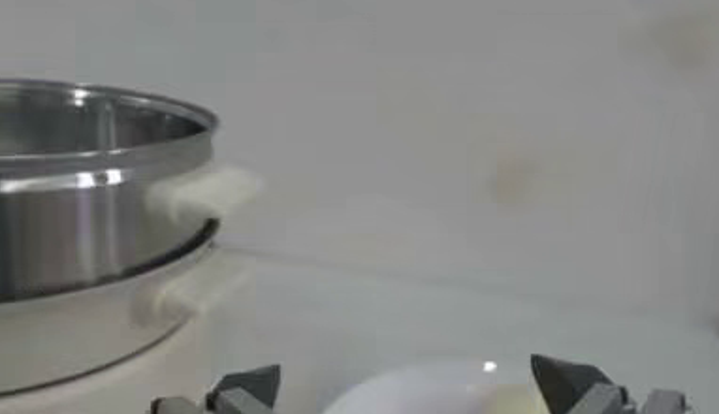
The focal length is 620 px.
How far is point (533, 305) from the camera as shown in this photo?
0.714m

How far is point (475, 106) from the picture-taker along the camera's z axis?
2.317ft

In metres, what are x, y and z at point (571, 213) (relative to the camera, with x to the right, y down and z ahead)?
(0.249, 0.008, 0.719)

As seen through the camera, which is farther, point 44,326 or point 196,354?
point 196,354

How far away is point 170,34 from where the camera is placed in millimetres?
755

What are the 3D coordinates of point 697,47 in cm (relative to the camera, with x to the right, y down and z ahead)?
(36.1, -17.0, 65.1)

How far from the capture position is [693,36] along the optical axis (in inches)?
25.57

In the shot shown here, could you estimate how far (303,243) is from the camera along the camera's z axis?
2.559 feet

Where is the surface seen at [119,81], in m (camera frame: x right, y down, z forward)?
(-0.295, -0.154, 0.779)

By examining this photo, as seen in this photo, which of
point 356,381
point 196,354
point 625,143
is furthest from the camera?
point 625,143

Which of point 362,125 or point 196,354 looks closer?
point 196,354

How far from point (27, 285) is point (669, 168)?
2.109 feet

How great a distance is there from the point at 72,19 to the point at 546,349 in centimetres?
66.9

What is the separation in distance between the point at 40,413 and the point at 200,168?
0.166 m

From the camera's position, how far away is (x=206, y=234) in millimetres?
416

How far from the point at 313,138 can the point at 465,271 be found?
246 millimetres

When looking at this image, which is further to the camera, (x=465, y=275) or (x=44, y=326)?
(x=465, y=275)

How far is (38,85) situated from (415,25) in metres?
0.384

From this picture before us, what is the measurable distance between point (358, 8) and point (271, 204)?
254 mm

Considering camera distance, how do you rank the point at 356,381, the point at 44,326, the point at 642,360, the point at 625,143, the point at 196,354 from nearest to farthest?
1. the point at 44,326
2. the point at 196,354
3. the point at 356,381
4. the point at 642,360
5. the point at 625,143

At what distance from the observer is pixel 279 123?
756mm

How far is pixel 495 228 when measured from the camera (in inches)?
29.05

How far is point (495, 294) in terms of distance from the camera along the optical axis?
2.406 feet
